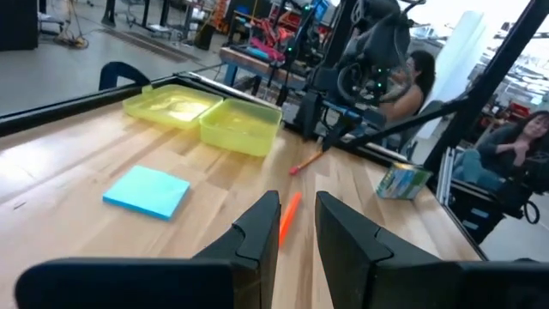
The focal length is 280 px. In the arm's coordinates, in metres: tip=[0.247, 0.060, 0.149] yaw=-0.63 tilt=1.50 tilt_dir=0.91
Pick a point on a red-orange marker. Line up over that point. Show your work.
Red-orange marker: at (286, 219)
Spot straight below the gripper: below the image
Gap right in the image ≈ 0.062 m
Gap up in the image ≈ 0.225 m
Image right, in the arm's axes = (cos(yaw), sin(yaw)) = (cos(-0.63), sin(-0.63)) = (0.808, -0.589)
Image up, in the arm's axes = (-sin(yaw), cos(yaw)) = (0.589, 0.808)
Move = gap right × image right + gap up × image up = 0.062 × (0.808, -0.589) + 0.225 × (0.589, 0.808) = (0.183, 0.145) m
Goal = tip + move = (0.247, 0.060) + (0.183, 0.145) = (0.430, 0.205) m
Distance to move = √(0.183² + 0.145²) = 0.233 m
Lined up already (within 0.02 m)? 0.233 ≥ 0.02, so no
